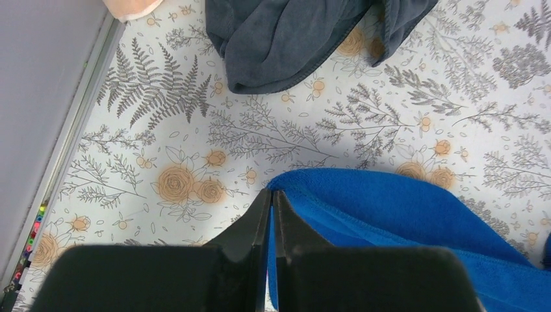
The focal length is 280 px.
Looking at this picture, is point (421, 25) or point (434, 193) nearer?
point (434, 193)

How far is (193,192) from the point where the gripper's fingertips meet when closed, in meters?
0.200

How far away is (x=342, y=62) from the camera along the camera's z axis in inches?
13.03

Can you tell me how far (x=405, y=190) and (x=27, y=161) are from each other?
0.437 meters

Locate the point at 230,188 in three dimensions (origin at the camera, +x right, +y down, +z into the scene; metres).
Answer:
(-0.053, 0.035, 0.327)

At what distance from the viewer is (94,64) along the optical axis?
1.140 feet

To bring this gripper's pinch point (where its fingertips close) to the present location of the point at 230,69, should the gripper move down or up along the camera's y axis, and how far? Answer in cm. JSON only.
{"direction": "up", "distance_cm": 11.4}

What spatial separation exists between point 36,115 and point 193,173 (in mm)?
188

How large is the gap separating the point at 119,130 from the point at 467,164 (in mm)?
418

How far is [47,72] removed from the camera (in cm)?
30.6

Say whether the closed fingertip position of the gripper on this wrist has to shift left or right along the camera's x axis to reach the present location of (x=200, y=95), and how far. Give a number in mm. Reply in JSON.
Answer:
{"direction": "left", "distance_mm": 86}

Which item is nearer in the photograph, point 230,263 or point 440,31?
point 230,263

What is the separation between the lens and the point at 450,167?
34.2cm

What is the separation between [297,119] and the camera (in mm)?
329

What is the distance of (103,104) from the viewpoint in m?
0.316

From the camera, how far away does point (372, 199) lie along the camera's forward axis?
0.300m

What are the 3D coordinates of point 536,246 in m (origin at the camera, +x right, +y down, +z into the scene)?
(0.328, 0.112, 0.350)

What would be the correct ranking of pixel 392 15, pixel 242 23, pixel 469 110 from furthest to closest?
1. pixel 469 110
2. pixel 242 23
3. pixel 392 15

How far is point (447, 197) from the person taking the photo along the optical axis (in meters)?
0.309

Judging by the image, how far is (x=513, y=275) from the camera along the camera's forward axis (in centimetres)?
30.9

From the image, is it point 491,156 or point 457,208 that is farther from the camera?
point 491,156

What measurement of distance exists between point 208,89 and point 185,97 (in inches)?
1.10

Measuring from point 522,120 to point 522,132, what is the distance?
15 mm

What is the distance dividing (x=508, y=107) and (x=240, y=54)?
1.095ft

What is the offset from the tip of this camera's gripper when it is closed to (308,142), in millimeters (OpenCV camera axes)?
(40, -38, 182)

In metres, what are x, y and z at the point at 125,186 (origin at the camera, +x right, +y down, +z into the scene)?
(-0.174, 0.032, 0.320)

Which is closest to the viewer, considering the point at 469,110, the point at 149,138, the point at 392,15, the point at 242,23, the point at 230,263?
the point at 230,263
